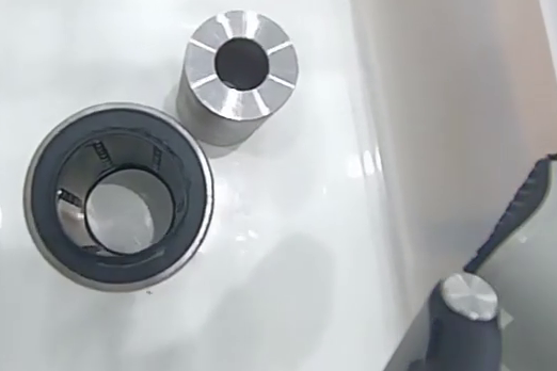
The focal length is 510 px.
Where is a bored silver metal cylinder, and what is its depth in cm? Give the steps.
Position in the image: (239, 74)
Edges: (182, 69), (294, 88)
Size in the image = √((294 - 182)² + (88 - 69)²) = 114 px
True size ≈ 3.7 cm
Distance from the camera = focal length · true size / size in the image = 510 · 3.7 / 114 = 16.6 cm
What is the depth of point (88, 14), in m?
0.22
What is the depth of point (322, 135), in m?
0.22
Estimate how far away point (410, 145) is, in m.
0.20
